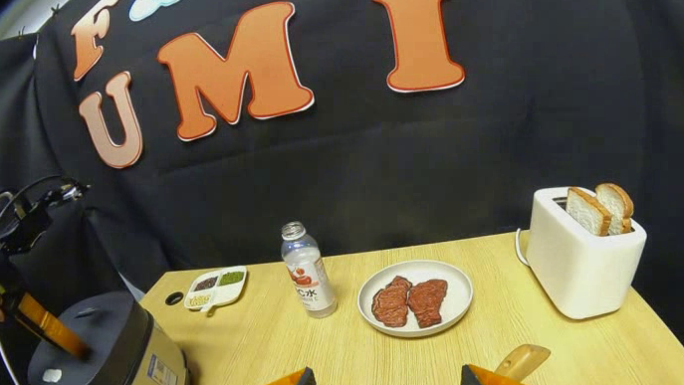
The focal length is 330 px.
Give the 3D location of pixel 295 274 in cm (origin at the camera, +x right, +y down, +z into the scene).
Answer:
(-7.8, 14.8, 50.0)

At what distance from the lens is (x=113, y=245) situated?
793 millimetres

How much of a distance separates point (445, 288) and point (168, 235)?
771 millimetres

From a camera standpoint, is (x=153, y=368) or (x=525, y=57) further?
(x=525, y=57)

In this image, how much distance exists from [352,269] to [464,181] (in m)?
0.326

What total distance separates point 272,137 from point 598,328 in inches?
29.09

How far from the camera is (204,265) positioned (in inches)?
34.17

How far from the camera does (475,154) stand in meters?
0.632

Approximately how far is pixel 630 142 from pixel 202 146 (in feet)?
3.409

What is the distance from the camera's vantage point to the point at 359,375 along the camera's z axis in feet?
1.242

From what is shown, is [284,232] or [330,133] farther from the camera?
[330,133]

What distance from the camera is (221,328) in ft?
1.813

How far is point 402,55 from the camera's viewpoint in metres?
0.578

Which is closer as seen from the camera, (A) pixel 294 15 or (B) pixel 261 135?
(A) pixel 294 15

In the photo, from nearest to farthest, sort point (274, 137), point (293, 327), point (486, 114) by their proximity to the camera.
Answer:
1. point (293, 327)
2. point (486, 114)
3. point (274, 137)

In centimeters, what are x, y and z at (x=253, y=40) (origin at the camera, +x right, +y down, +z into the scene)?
(-19.8, -37.3, 59.7)

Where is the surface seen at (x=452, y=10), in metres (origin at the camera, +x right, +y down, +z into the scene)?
(0.203, -0.431, 0.523)

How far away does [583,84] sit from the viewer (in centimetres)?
51.8

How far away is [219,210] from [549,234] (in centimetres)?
73.6

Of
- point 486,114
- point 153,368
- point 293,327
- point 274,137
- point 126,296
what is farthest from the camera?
point 274,137

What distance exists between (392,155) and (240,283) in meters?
0.471

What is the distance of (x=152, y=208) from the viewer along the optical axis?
2.634 ft

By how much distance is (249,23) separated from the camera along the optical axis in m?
0.582
